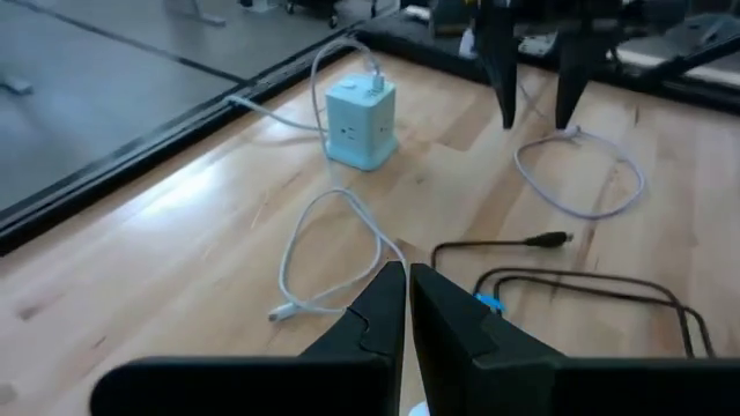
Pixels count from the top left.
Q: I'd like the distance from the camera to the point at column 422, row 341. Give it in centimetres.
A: ~8.8cm
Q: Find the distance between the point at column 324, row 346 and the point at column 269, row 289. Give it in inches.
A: ~12.4in
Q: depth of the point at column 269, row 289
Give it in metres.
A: ~0.359m
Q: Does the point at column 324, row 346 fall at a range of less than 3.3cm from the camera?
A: No
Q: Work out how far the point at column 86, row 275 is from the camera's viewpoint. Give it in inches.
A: ~14.6in
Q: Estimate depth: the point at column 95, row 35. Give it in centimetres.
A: ~334.7cm
